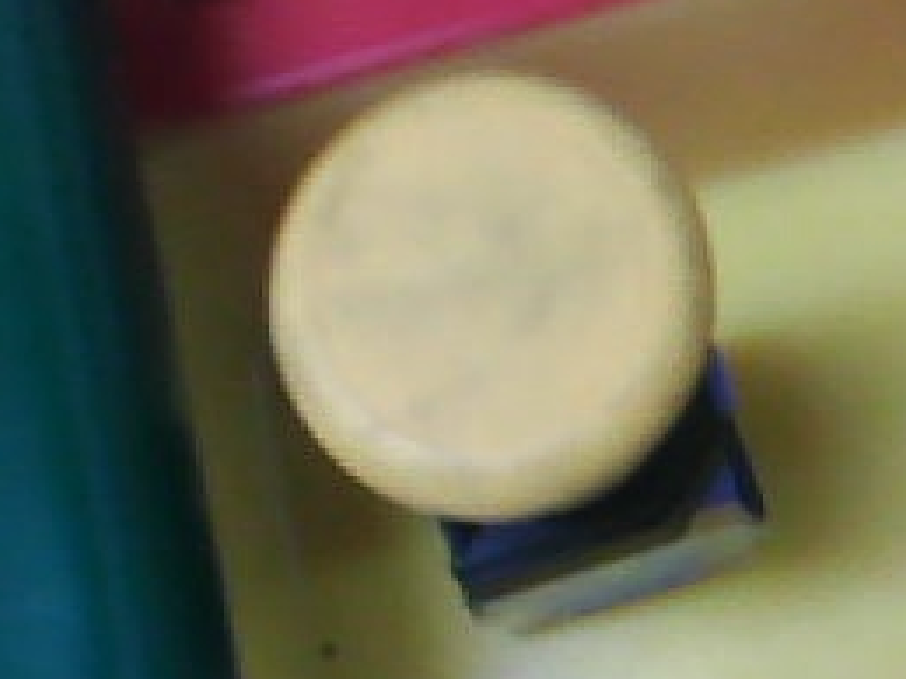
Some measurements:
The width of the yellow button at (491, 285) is 4cm.
